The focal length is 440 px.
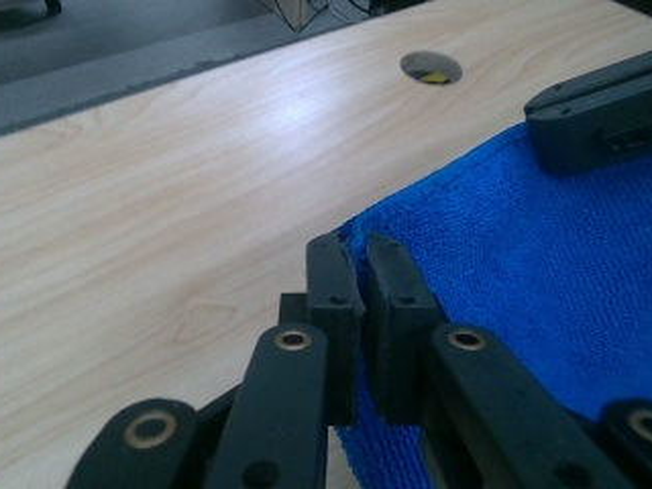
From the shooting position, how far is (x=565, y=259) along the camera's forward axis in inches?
5.66

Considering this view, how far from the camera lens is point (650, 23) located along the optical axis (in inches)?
16.70

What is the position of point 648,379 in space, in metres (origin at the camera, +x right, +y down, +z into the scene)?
(0.111, 0.047, 0.156)

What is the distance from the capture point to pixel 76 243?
22.2 centimetres

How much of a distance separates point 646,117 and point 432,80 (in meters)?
0.227

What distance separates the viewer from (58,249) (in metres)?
0.219

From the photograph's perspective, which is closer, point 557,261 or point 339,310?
point 339,310

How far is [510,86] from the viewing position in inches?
13.46

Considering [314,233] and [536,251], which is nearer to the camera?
[536,251]

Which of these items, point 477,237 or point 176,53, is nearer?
point 477,237

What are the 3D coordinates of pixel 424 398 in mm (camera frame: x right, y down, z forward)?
(16, 25, 74)

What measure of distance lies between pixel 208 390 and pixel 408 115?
8.82 inches

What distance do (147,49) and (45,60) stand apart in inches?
12.00

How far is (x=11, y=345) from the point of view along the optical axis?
7.35 inches

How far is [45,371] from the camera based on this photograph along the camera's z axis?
181 millimetres

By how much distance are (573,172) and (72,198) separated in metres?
0.240

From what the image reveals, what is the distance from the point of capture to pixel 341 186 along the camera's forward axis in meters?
0.262

